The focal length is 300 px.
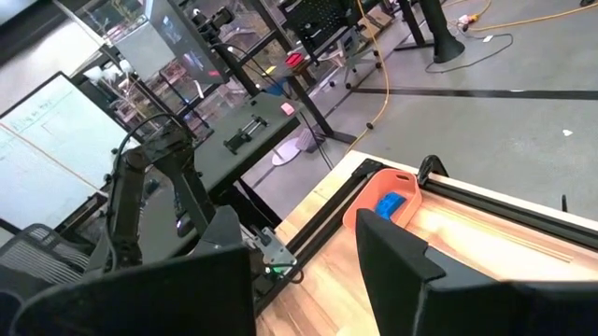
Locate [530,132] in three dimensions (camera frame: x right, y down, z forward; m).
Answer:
(1.198, -0.197, 1.600)

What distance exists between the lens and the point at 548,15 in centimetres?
223.8

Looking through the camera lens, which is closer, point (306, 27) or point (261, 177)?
point (306, 27)

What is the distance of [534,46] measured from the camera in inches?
81.52

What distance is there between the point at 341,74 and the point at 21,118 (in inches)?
117.01

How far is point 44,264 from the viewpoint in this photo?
7.683 ft

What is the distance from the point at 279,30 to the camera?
3.362m

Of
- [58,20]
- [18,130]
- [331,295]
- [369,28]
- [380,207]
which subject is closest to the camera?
[331,295]

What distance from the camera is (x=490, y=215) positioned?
499 millimetres

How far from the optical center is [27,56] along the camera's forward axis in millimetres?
2529

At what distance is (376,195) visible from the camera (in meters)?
0.640

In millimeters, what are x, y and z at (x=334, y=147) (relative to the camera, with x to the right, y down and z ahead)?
(254, -183, 2640)

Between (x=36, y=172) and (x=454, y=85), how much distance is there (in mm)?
3394

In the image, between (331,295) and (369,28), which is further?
(369,28)

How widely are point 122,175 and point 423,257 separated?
1.678 ft

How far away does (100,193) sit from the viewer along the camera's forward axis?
2704 mm

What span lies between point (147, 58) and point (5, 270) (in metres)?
1.950

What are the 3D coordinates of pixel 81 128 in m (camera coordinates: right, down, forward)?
(-1.884, -0.344, 2.541)

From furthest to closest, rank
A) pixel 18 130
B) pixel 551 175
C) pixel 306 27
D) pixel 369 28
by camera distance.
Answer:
1. pixel 369 28
2. pixel 18 130
3. pixel 306 27
4. pixel 551 175

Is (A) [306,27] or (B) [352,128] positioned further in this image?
(B) [352,128]

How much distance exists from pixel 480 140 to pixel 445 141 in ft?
0.688

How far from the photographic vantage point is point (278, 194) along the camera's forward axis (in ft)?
8.524

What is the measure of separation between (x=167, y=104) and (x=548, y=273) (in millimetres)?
3307
